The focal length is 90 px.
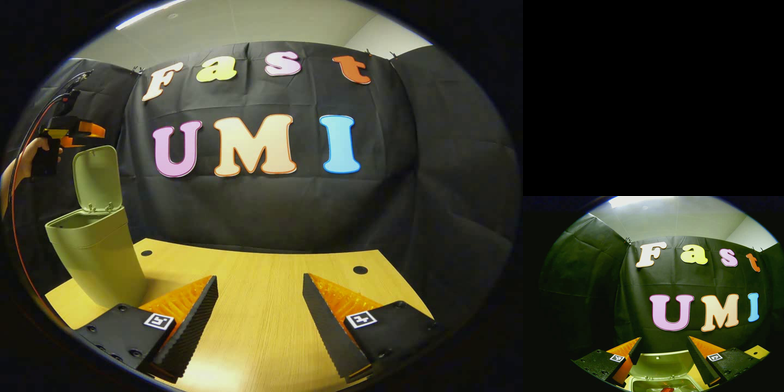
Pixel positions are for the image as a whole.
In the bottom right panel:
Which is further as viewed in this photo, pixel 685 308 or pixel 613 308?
pixel 613 308

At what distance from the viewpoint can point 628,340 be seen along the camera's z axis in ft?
2.280

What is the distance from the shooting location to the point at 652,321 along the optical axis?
0.625 m

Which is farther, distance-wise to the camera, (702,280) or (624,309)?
(624,309)

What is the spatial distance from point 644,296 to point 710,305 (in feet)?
1.622

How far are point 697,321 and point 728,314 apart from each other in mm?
260

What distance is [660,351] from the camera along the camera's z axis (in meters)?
0.586

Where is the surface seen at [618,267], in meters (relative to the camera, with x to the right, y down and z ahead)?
(-0.332, -0.278, 0.737)

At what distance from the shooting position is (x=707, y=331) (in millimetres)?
485

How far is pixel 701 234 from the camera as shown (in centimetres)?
60.7

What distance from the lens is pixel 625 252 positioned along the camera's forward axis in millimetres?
789

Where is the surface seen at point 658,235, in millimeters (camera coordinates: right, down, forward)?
(22, -758, 779)

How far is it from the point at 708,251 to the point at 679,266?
0.343 metres

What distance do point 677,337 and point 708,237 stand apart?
1115mm

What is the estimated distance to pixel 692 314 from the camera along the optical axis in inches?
21.08

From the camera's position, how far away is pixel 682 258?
62.0cm

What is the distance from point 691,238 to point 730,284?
2.026 feet

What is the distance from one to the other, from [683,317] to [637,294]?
40.4cm

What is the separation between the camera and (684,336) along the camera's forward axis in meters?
0.539

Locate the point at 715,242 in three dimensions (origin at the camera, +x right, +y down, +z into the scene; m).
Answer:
(0.584, -0.586, 0.534)

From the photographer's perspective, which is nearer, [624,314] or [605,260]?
[605,260]
